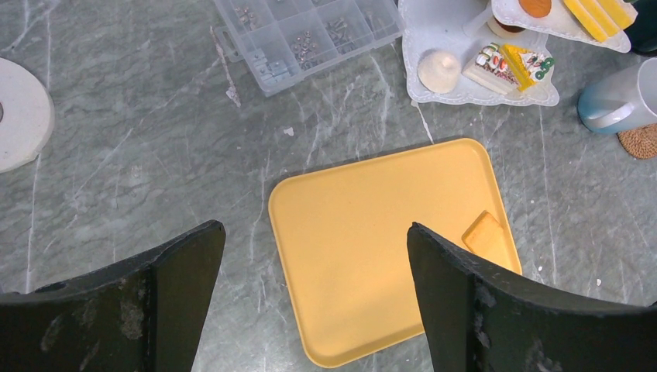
- left or right of the jaws: the yellow tray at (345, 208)
- Looks like right.
- Need depth of the yellow tray from the camera.
- Estimated at 412 mm.
